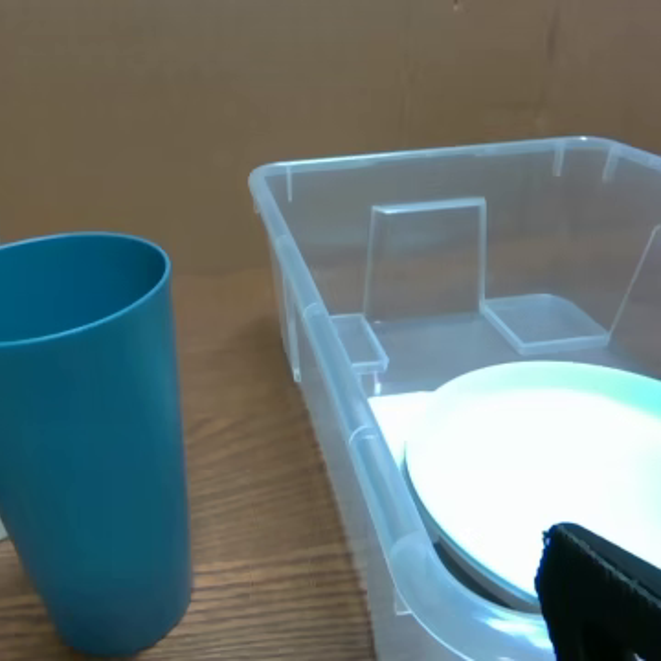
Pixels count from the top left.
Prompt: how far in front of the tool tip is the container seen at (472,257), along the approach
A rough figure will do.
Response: roughly 0.39 m

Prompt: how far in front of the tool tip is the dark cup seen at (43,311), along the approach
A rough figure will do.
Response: roughly 0.16 m

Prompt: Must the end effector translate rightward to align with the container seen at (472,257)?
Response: yes

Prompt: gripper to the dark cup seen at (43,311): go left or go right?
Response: left

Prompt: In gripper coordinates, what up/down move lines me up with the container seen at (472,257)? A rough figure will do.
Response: down by 0.09 m

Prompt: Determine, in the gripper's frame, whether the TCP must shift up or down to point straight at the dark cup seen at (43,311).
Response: down

